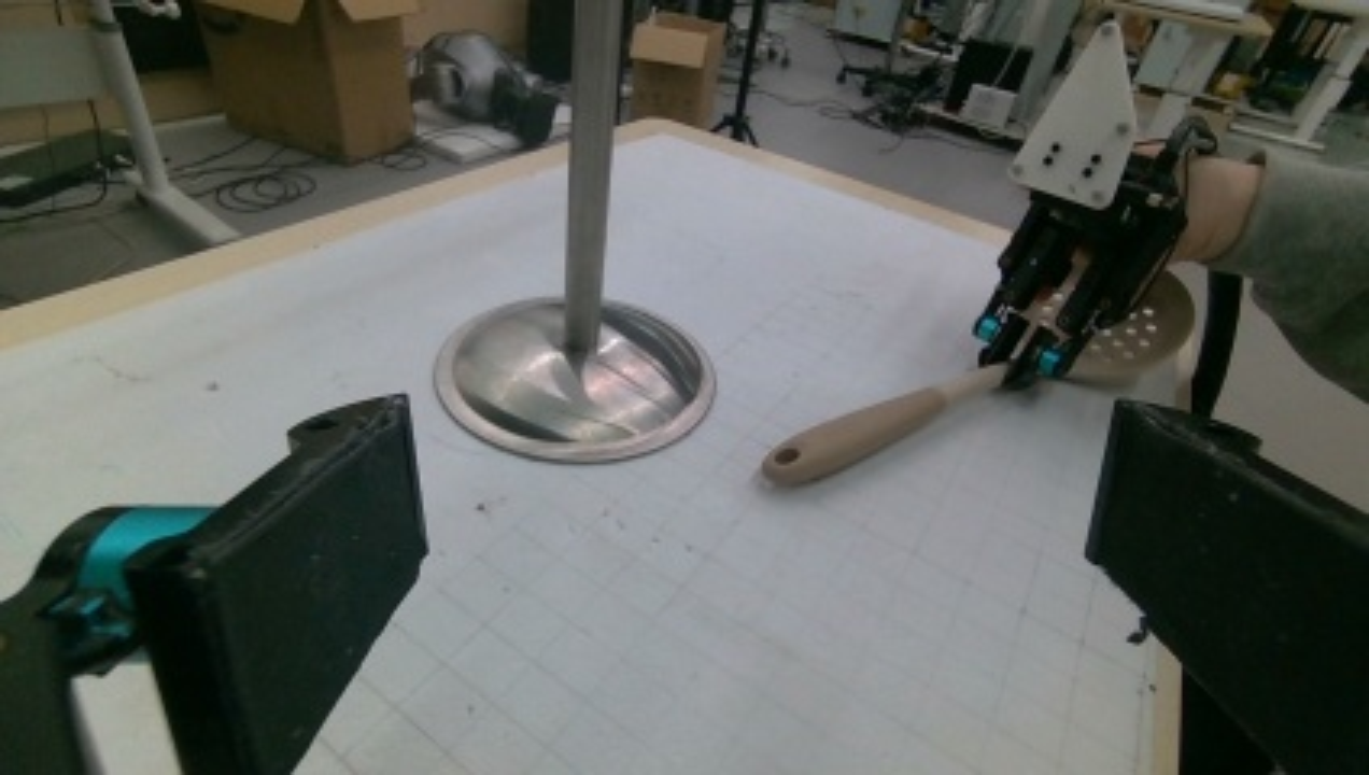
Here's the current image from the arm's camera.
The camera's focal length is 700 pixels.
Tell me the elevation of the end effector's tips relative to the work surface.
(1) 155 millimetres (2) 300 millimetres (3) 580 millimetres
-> (1)
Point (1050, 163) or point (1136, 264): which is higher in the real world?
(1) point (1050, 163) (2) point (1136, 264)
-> (1)
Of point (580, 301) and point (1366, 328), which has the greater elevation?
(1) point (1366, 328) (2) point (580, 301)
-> (1)
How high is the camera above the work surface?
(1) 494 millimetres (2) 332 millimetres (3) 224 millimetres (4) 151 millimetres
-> (3)
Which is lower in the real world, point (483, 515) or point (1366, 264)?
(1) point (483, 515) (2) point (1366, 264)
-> (1)
